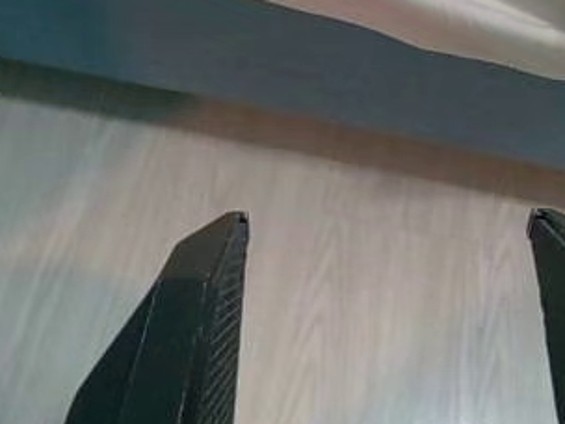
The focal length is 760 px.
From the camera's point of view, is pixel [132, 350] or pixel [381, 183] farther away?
pixel [381, 183]

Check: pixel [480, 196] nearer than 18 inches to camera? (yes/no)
no

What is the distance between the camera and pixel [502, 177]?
approximately 31.1 inches

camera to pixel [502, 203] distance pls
approximately 30.8 inches

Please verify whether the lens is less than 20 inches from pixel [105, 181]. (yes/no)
no

